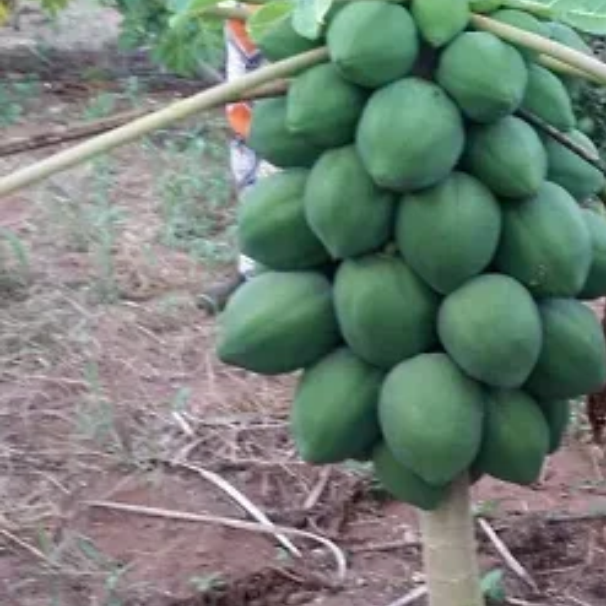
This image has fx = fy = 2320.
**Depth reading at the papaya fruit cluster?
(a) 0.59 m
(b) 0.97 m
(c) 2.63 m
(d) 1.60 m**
(c)

